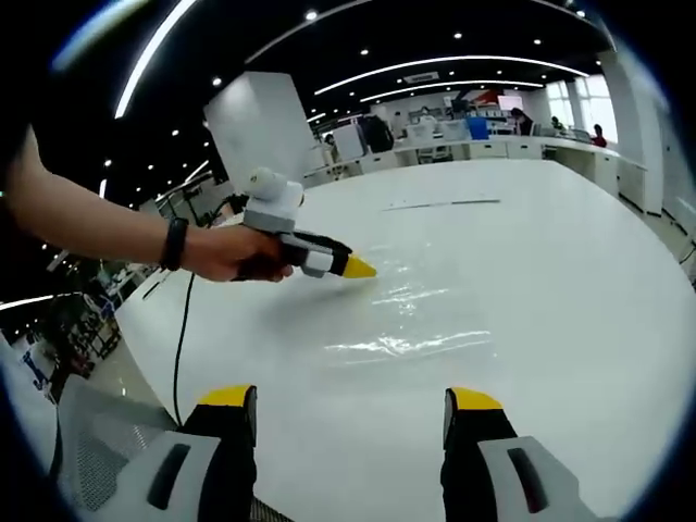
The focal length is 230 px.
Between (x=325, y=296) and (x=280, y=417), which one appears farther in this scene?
(x=325, y=296)

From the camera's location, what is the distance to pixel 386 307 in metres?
0.269

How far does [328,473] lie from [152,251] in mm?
280

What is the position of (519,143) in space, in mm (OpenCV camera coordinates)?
(1685, -1331, 1510)

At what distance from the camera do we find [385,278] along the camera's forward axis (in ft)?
1.043

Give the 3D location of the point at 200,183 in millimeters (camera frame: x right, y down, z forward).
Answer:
(-3454, -2193, 4218)

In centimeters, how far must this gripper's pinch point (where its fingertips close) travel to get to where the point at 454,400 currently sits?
5.6

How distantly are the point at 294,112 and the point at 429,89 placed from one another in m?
4.175

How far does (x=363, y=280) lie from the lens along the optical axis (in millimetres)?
332

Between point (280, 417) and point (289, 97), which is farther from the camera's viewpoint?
point (289, 97)

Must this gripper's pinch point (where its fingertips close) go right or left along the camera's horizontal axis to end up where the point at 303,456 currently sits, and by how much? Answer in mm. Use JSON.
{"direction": "left", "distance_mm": 48}

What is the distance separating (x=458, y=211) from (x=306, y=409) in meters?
0.449

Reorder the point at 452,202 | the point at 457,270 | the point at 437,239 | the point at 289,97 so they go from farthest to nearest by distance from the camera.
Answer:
the point at 289,97 > the point at 452,202 > the point at 437,239 > the point at 457,270

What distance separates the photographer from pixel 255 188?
229 mm

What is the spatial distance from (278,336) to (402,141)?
8.376 ft

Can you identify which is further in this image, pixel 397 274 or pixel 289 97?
pixel 289 97

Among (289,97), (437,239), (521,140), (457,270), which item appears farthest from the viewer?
(289,97)

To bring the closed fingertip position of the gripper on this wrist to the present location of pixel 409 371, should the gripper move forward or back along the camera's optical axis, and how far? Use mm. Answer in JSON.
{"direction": "forward", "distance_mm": 62}

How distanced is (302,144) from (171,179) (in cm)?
387.5

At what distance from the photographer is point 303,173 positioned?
254.4cm

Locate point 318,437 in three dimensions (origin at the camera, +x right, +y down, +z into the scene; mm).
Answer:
(-26, 134, 157)

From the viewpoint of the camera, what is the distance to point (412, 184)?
69.0cm

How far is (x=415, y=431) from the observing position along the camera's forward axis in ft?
0.463

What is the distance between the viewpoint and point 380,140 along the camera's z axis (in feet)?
6.909

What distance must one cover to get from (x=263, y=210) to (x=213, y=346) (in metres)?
0.221

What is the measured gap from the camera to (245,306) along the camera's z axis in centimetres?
37.2

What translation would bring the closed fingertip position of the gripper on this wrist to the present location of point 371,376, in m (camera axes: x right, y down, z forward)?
(0.009, 0.036, 0.069)
